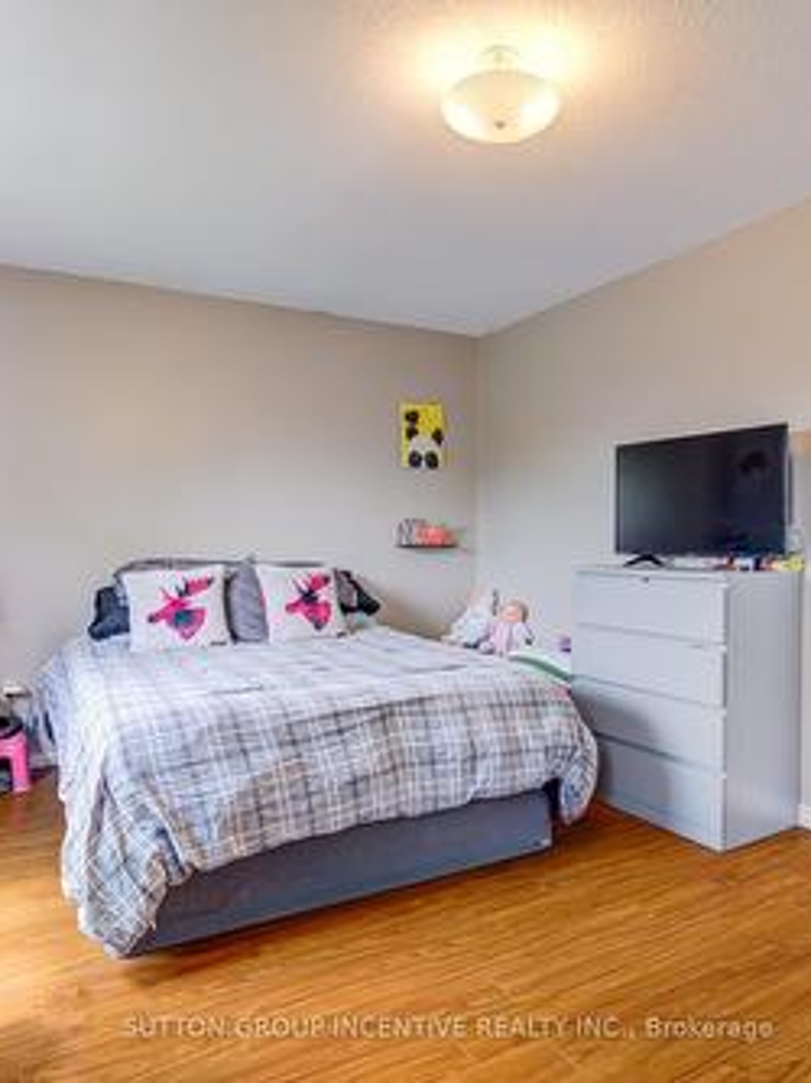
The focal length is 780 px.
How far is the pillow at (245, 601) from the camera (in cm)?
369.8
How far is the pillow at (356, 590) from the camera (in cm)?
409.8
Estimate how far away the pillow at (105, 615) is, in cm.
355.1
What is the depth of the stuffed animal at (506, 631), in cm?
402.0
